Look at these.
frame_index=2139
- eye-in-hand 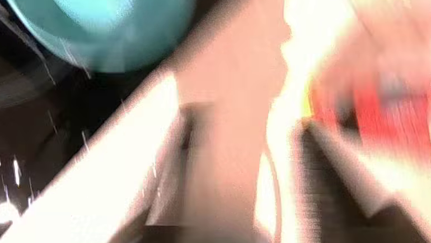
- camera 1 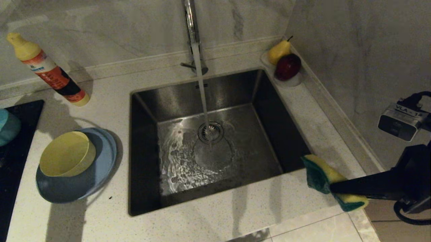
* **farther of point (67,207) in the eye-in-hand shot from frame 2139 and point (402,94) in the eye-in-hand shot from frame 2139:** Point (402,94) in the eye-in-hand shot from frame 2139
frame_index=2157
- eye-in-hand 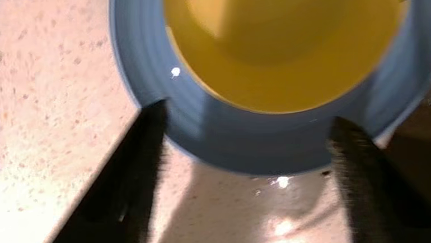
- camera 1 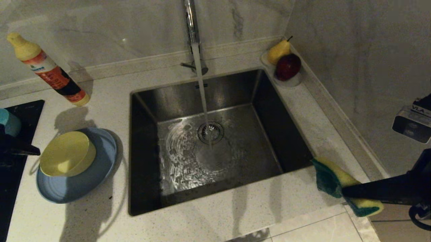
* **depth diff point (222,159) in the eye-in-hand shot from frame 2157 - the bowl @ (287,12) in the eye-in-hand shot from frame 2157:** 3.4 cm
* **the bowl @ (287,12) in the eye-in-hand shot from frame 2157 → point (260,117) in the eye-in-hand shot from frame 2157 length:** 7.4 cm
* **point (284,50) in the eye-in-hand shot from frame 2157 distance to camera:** 23.0 cm
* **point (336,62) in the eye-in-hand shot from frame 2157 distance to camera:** 21.4 cm
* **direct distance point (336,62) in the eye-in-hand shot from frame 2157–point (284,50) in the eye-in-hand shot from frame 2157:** 3.3 cm
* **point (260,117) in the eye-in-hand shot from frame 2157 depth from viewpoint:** 26.1 cm
